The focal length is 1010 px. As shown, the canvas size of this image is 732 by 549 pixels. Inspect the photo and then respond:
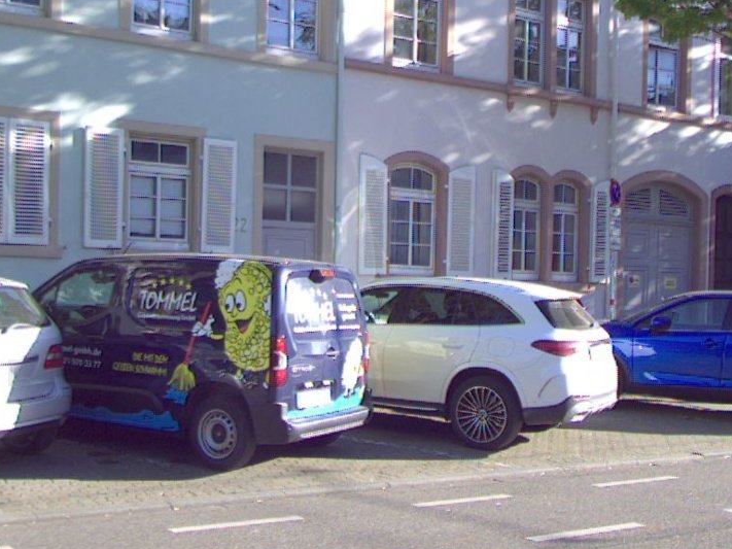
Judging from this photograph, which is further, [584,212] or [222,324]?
[584,212]

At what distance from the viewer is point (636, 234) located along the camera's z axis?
2031 cm

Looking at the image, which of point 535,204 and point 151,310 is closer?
point 151,310

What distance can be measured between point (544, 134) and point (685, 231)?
4.38 metres

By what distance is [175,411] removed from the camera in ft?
29.0

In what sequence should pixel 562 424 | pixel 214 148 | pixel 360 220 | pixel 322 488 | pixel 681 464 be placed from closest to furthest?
1. pixel 322 488
2. pixel 681 464
3. pixel 562 424
4. pixel 214 148
5. pixel 360 220

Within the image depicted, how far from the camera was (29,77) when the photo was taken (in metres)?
13.4

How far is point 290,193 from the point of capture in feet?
53.0

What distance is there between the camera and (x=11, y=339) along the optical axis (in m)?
8.16

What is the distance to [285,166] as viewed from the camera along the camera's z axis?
52.1 feet

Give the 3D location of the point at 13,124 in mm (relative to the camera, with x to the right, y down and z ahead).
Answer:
(-4642, -1902, 13265)

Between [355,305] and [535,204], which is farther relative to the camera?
[535,204]

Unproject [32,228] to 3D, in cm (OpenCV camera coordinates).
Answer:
(-444, -59, 1338)

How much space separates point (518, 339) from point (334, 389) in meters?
2.12

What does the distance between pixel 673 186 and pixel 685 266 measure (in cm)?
158

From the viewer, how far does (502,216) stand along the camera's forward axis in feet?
58.7

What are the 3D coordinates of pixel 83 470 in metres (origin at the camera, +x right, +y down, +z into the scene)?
(-2.33, 1.55, 8.24)

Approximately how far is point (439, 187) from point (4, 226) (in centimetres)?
730

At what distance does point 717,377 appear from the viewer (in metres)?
13.0

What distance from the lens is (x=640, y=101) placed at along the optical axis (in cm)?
2021

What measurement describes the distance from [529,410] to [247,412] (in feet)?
9.94

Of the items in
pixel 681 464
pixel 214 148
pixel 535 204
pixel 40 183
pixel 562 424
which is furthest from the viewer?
pixel 535 204

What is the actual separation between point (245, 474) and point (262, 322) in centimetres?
123
